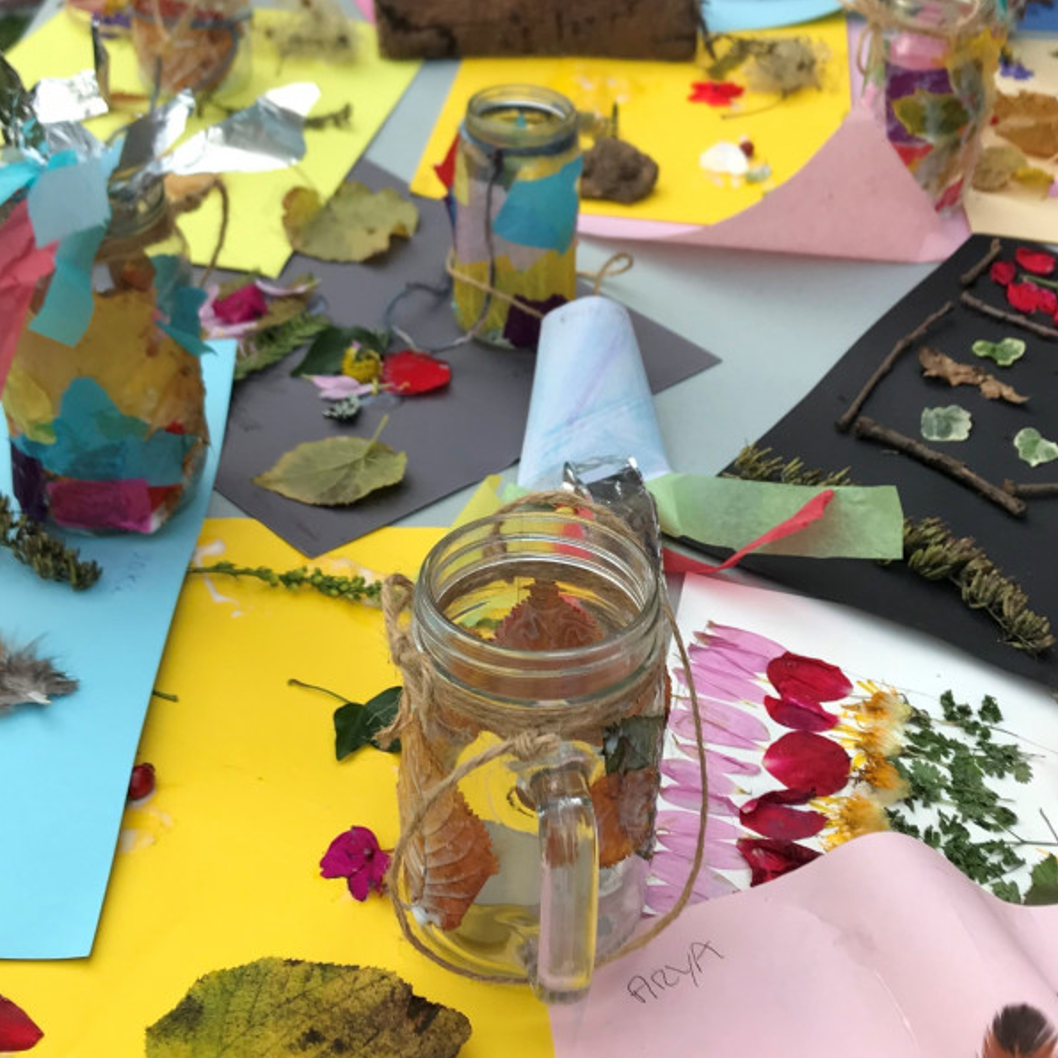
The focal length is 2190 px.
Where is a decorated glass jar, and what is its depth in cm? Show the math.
Pixel: (532, 742)
Edges: (514, 980), (550, 495)
Apparent size = sqrt((550 - 514)**2 + (980 - 495)**2) = 486 px
True size ~ 14.4 cm
Distance = focal length * true size / apparent size = 2190 * 14.4 / 486 = 64.9 cm
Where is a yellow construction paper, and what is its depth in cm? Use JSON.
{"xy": [248, 196], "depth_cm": 99.0}
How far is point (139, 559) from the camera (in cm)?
78.5
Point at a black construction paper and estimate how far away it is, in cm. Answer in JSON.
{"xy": [1046, 520], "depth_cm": 82.3}
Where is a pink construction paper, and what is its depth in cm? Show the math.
Pixel: (820, 210)
Edges: (582, 232), (957, 210)
Apparent size = sqrt((957 - 582)**2 + (232 - 210)**2) = 376 px
True size ~ 16.4 cm
Distance = focal length * true size / apparent size = 2190 * 16.4 / 376 = 95.5 cm
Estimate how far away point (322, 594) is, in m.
0.78
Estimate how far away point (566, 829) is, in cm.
59.7
